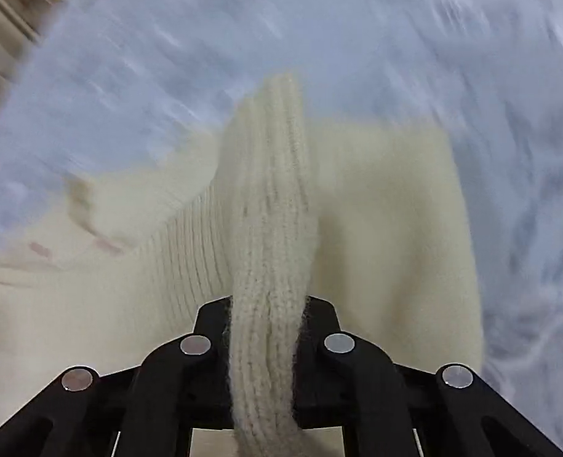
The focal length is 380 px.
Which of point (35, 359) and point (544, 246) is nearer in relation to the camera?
point (544, 246)

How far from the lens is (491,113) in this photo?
8.53 inches

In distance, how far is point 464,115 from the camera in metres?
0.225

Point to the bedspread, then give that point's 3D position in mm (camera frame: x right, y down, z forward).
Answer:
[447,8], at (150, -188, 273)

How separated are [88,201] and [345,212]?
24.3 cm

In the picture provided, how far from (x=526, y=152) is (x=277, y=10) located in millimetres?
310

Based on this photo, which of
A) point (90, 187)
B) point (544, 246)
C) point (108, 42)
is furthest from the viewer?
point (108, 42)

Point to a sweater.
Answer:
[272, 230]

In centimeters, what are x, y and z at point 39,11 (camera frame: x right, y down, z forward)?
(-128.5, -110.5, 147.1)

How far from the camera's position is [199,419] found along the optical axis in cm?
7.3

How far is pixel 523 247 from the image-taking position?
177mm

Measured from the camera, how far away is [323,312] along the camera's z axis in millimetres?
101

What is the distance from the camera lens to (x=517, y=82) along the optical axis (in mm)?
217

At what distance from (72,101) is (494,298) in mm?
577

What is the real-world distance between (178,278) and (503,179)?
212 mm

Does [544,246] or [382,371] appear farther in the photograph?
[544,246]

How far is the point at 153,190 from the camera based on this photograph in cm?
30.1

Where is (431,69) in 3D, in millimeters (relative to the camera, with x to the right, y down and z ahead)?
(114, -115, 252)

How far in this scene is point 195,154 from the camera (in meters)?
0.304
